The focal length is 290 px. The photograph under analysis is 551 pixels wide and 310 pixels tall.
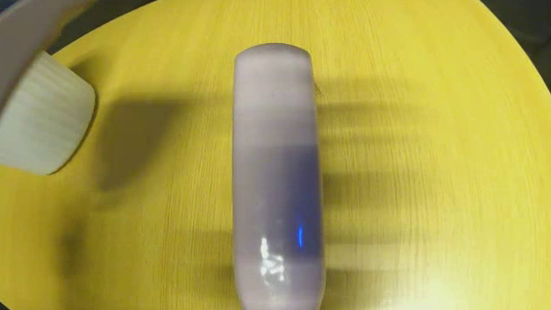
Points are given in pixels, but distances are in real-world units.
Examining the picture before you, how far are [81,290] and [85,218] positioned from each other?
12.1 cm

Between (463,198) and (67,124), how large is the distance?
0.53 meters

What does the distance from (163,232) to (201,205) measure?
59 millimetres

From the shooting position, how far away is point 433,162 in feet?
0.81

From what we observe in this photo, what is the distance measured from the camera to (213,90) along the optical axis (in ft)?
1.14

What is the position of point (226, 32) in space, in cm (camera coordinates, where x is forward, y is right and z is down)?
(39.2, -7.2, -21.9)

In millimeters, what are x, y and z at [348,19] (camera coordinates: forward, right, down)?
(349, 101, -224)

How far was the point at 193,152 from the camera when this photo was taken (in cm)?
31.7

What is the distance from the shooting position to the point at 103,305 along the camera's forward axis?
26.8 cm

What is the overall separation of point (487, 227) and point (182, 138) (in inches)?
14.06

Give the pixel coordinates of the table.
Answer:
(456,146)

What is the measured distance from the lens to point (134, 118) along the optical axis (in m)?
0.37

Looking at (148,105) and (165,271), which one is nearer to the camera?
(165,271)

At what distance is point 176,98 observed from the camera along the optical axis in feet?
1.18

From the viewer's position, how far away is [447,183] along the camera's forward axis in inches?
9.33

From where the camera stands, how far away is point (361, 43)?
325 mm
